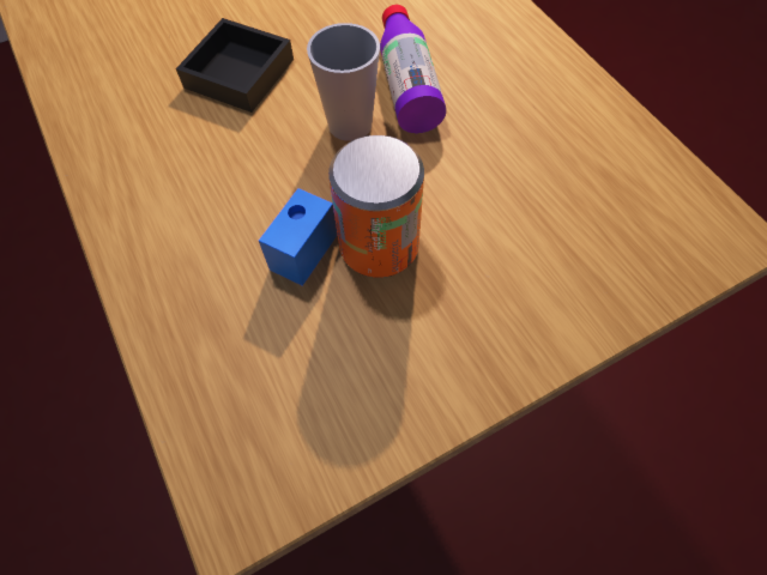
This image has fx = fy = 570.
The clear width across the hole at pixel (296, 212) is 1.6 cm.
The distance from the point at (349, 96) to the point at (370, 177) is 14.1 cm.
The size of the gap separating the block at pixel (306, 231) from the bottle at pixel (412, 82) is 13.5 cm.
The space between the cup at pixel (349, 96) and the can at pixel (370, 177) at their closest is 8.5 cm.
